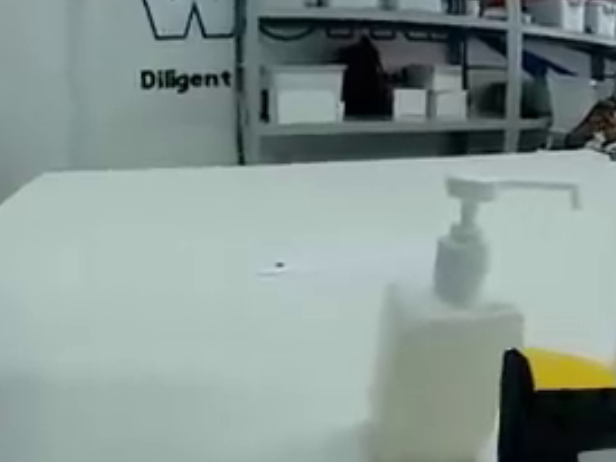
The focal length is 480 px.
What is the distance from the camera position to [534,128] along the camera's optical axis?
9.748ft

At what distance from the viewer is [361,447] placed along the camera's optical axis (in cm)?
30.7

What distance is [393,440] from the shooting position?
277 mm

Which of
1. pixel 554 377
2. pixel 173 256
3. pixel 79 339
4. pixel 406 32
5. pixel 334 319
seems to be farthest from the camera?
pixel 406 32

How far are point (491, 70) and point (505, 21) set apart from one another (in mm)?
781

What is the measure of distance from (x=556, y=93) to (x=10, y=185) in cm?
348.4

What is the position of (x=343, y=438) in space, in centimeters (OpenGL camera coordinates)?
(3.0, -14.9, -31.7)

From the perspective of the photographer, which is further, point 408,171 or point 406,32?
point 406,32

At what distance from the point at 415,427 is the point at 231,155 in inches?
111.70

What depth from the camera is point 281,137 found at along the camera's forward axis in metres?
2.930

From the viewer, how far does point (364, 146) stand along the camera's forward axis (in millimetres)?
3098

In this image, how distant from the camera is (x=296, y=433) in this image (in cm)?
32.0

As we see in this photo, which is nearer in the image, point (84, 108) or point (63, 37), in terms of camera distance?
point (63, 37)

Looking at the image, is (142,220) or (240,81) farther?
(240,81)

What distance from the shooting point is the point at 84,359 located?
377 millimetres

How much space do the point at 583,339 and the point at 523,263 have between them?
197 millimetres

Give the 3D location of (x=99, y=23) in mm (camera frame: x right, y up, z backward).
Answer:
(-1270, 1260, -2503)

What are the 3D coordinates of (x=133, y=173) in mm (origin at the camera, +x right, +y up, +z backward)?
(-410, 129, -1055)

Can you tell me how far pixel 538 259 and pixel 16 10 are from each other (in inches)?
109.62

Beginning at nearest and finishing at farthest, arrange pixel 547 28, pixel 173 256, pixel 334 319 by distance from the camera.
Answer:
1. pixel 334 319
2. pixel 173 256
3. pixel 547 28

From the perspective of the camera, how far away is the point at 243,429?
0.322m

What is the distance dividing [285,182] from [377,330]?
1.986 ft

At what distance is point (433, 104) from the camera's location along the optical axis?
2.840m
